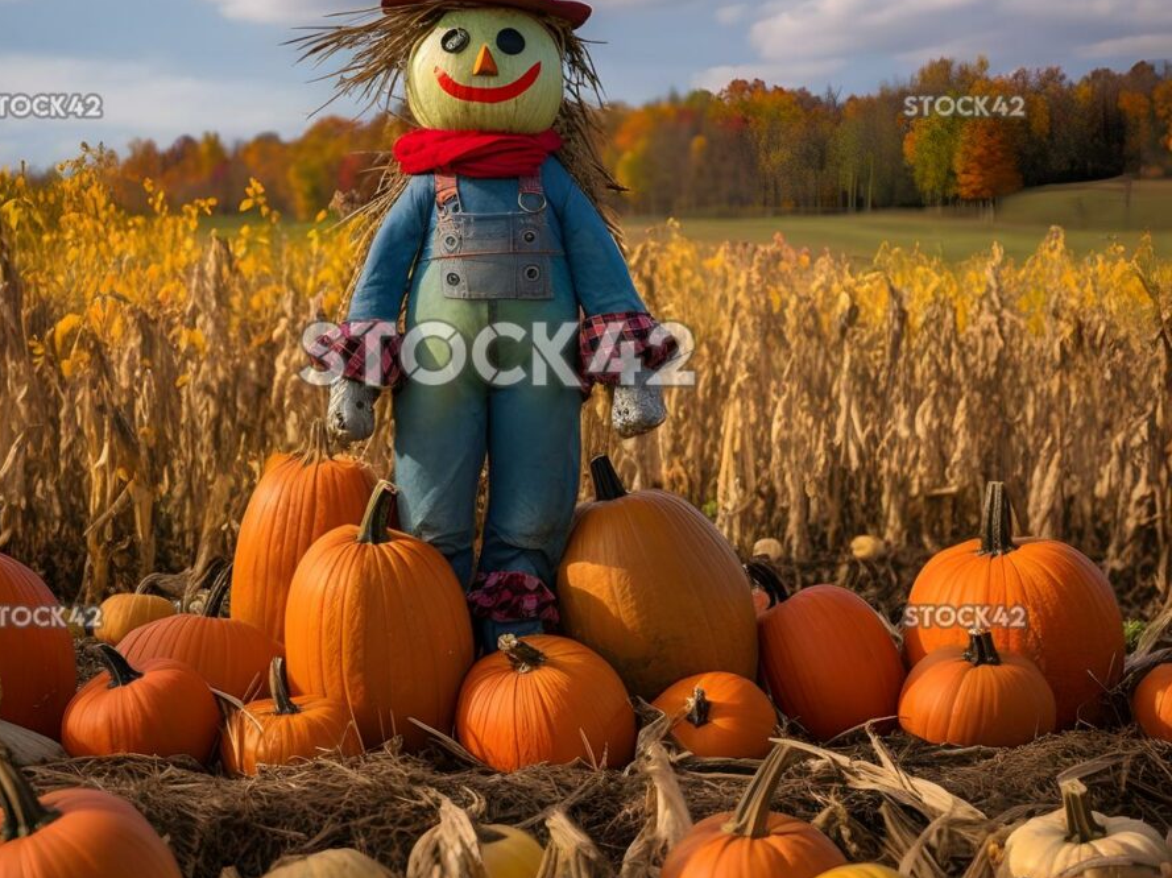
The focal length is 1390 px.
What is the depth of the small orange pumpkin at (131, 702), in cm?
343.8
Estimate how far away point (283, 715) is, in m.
3.44
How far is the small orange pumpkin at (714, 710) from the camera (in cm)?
355.1
